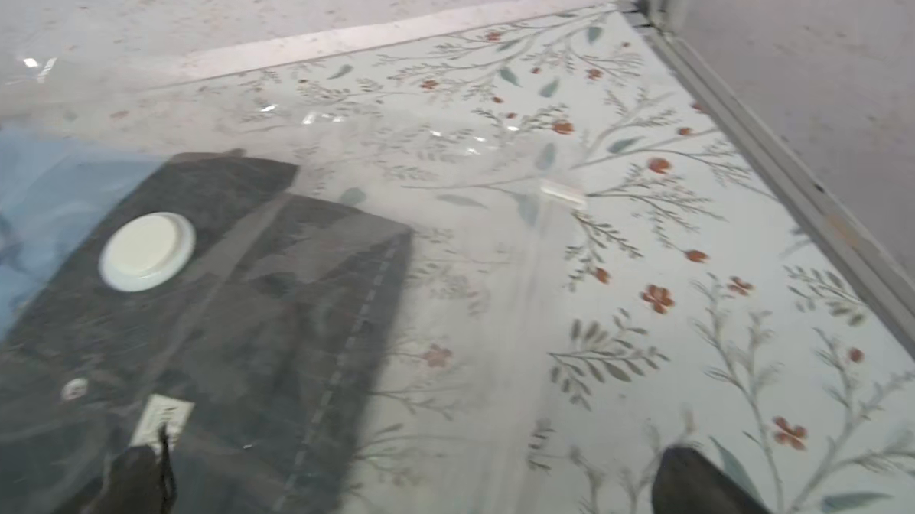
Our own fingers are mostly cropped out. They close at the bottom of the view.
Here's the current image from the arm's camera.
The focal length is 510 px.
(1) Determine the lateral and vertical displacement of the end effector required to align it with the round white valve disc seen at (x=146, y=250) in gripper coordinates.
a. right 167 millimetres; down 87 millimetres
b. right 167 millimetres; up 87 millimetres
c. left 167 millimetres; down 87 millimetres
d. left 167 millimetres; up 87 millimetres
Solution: c
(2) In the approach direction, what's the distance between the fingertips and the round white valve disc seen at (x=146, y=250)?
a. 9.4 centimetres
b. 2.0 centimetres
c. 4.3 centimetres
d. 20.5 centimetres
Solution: d
